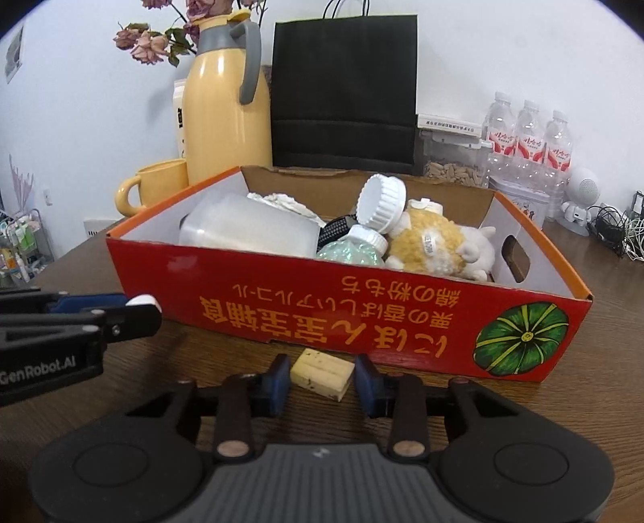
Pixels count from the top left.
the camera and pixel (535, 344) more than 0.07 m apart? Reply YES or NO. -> YES
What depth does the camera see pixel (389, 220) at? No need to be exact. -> Approx. 0.19 m
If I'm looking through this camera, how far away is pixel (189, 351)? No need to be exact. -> Approx. 0.19 m
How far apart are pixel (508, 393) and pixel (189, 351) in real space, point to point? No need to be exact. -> Approx. 0.21 m
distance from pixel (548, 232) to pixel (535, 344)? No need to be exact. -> Approx. 0.40 m
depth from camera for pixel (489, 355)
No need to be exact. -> Approx. 0.15 m
